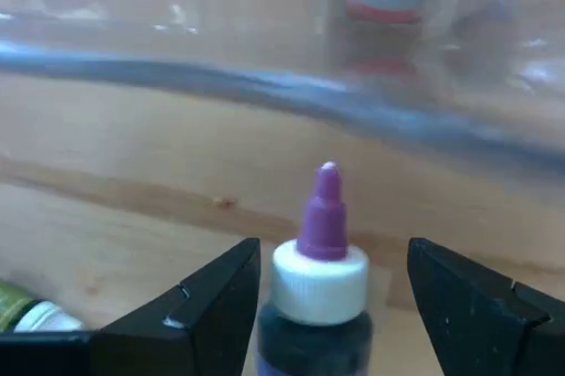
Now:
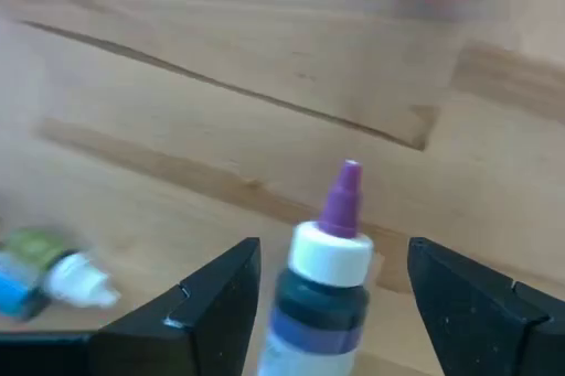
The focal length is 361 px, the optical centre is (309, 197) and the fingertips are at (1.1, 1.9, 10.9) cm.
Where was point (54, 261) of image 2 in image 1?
[18, 316]
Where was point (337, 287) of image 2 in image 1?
[329, 325]
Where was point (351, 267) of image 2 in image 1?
[345, 296]
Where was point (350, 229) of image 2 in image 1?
[339, 249]
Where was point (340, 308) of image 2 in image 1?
[337, 352]
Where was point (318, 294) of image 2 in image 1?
[309, 337]
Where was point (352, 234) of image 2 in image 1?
[342, 254]
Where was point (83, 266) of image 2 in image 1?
[51, 316]
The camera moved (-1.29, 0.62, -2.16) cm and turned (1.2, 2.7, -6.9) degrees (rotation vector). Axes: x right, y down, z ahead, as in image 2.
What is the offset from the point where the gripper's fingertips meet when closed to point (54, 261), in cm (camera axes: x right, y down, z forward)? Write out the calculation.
Same point in image 1: (18, 316)
Lens distortion: small
With the camera's turn undone = (18, 316) rotated by (-1.2, -2.7, 6.9) degrees = (-27, 291)
Shift in x = -27 − 54 = -81 px
Pixels from centre = -27 − 309 = -336 px
Depth = (focal length × move right − pixels from centre × move ahead) ÷ shift = (361 × (-1.29) − (-336) × (-2.16)) ÷ (-81) = (-465.69 − 725.76) ÷ (-81) = -1191.45 ÷ (-81) = 14.7 cm
Right of the camera = (x − centre x) × depth ÷ focal length = (54 − 309) × 14.7 ÷ 361 = -10.4 cm
Down from the camera = (y − centre y) × depth ÷ focal length = (261 − 197) × 14.7 ÷ 361 = 2.6 cm
Offset = (right, down, depth) − fingertips = (-10.4, 2.6, 14.7) − (1.1, 1.9, 10.9) = (-11.5, 0.7, 3.8) cm
Is that point where the fingertips would close? no
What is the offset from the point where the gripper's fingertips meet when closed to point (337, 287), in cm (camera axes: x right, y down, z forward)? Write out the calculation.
Same point in image 1: (329, 325)
Lens distortion: small
With the camera's turn undone = (329, 325) rotated by (-1.2, -2.7, 6.9) degrees = (296, 334)
Shift in y = 334 − 287 = 47 px
Pixels from centre = 334 − 197 = 137 px
Depth = (focal length × move down − pixels from centre × move ahead) ÷ shift = (361 × 0.62 − 137 × (-2.16)) ÷ 47 = (223.82 − (-295.92)) ÷ 47 = 519.74 ÷ 47 = 11.1 cm
Right of the camera = (x − centre x) × depth ÷ focal length = (337 − 309) × 11.1 ÷ 361 = 0.9 cm
Down from the camera = (y − centre y) × depth ÷ focal length = (287 − 197) × 11.1 ÷ 361 = 2.8 cm
Offset = (right, down, depth) − fingertips = (0.9, 2.8, 11.1) − (1.1, 1.9, 10.9) = (-0.2, 0.9, 0.2) cm
Is that point where the fingertips would close? yes
